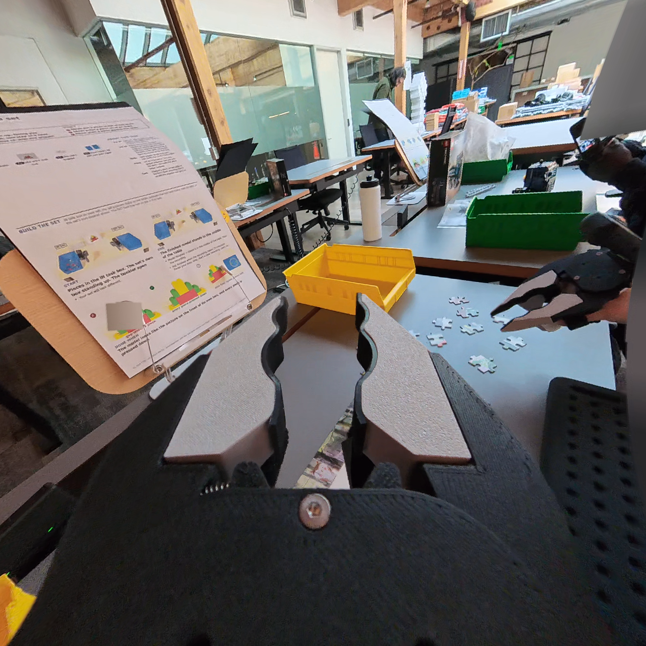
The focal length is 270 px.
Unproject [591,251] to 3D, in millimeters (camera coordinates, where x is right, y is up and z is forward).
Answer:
(379, 101, 382)

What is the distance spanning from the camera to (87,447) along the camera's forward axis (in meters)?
0.49

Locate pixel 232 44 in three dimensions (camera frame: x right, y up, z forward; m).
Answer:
(-1.311, 4.044, 3.932)

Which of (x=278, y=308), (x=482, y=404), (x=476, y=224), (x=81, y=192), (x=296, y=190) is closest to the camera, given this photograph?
(x=482, y=404)

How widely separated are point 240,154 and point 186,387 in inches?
79.12

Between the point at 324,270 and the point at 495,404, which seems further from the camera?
the point at 324,270

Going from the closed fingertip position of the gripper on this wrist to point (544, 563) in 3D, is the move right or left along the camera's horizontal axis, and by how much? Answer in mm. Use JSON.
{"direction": "right", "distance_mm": 39}

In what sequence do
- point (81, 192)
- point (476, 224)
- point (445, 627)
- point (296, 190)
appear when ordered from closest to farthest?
point (445, 627) < point (81, 192) < point (476, 224) < point (296, 190)

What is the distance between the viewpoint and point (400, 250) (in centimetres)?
72.7

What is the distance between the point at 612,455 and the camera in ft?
1.08

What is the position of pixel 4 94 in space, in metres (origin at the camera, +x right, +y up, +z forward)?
(-3.208, 2.297, 2.727)

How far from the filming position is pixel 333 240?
3.31 meters

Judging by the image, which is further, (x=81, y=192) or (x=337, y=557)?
(x=81, y=192)

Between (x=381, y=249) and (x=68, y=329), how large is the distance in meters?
0.68

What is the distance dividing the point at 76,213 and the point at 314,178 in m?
2.30

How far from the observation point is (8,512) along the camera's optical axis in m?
0.42

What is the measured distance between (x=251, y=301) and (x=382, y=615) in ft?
1.77

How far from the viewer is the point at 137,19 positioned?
2.96m

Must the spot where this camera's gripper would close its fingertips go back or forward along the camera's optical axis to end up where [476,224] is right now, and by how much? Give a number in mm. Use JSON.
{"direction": "forward", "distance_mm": 643}

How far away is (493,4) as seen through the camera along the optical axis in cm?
498.0

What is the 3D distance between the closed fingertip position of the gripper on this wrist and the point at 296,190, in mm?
2514

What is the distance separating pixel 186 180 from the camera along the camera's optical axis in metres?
0.48

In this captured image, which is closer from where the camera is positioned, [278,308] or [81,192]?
[278,308]

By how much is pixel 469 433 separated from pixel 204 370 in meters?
0.08

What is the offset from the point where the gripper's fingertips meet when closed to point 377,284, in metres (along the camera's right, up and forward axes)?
(0.159, 0.099, 0.642)

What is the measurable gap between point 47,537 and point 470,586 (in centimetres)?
58.5

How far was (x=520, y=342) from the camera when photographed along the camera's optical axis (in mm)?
525
